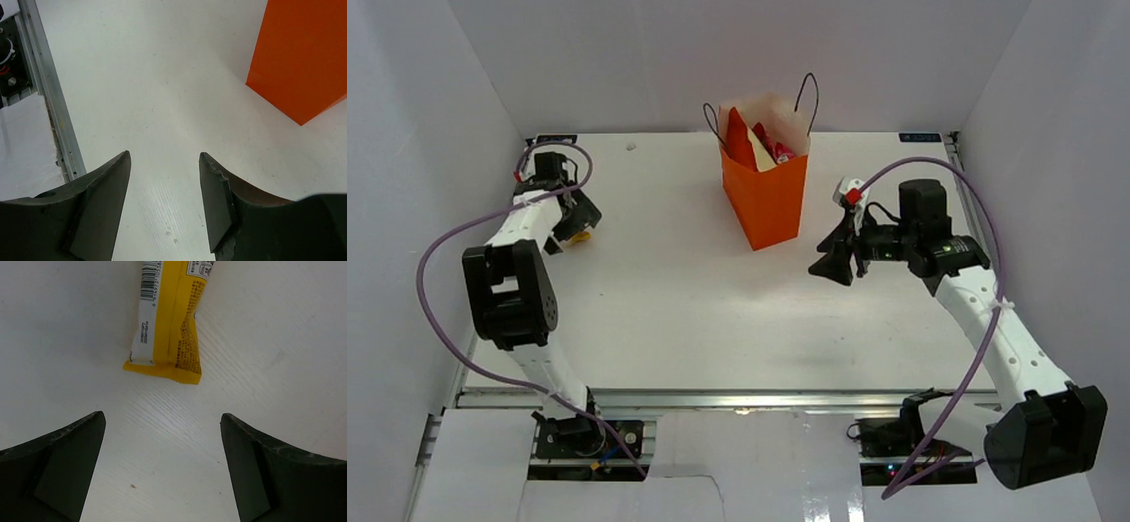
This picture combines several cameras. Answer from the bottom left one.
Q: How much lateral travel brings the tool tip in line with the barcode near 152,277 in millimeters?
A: 7 millimetres left.
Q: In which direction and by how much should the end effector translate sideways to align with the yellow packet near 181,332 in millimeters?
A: 14 millimetres right.
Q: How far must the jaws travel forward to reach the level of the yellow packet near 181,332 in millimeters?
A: 55 millimetres.
